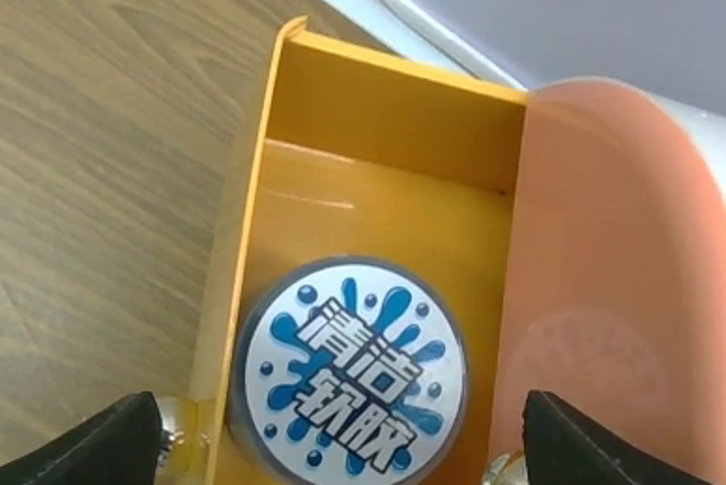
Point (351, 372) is 17.0 cm above the table.
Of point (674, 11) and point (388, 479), point (388, 479) is higher.
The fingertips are 20.7 cm off the table.
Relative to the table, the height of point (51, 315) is 0.0 cm.
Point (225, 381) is 17.5 cm above the table.
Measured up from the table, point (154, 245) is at 0.0 cm.
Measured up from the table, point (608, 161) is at 21.6 cm.
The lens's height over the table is 35.3 cm.
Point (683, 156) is 23.3 cm above the table.
